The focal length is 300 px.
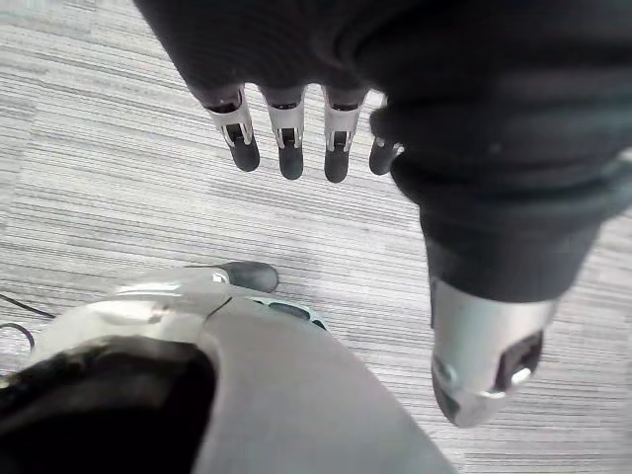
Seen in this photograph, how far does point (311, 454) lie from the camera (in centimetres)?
8.9

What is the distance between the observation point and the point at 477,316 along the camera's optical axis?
73 mm

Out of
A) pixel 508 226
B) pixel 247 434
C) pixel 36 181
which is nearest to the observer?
pixel 508 226

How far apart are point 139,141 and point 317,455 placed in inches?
24.71

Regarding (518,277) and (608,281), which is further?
(608,281)

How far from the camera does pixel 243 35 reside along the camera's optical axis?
0.234ft

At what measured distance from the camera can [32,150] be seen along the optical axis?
1.704 feet

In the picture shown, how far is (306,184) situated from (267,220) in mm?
110

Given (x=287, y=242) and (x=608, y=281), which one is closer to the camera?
(x=287, y=242)

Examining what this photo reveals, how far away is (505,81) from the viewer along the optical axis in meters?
0.047

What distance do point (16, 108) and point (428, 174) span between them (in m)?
0.760

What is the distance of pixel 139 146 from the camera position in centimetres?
55.2

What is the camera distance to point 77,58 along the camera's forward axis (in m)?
0.542

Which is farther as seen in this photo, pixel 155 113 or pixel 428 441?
pixel 155 113

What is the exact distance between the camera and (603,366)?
72.7 centimetres

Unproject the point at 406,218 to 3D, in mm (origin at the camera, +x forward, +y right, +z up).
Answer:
(647, 175, 58)

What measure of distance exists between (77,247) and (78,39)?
0.383 m

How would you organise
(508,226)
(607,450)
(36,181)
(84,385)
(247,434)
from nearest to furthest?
(508,226) → (247,434) → (84,385) → (36,181) → (607,450)

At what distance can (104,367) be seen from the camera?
0.124 meters

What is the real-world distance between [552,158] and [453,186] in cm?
1.6

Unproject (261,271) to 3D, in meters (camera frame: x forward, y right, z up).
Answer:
(0.559, -0.120, -0.048)

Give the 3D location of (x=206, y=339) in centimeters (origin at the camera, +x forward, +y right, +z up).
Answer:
(13.6, -5.4, -4.3)

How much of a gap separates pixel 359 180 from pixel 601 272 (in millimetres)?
656
